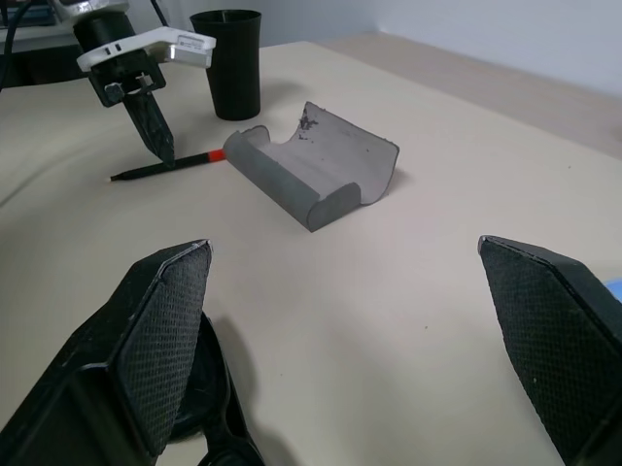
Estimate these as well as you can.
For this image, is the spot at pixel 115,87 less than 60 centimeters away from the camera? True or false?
true
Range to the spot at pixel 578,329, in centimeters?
It's about 6.3 centimeters away.
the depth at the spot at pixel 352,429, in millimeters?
Approximately 189 millimeters.
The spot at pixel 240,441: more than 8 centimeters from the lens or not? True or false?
true
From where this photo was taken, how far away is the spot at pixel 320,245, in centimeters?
About 30.1 centimeters from the camera.
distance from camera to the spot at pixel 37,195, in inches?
Roughly 14.2 inches.
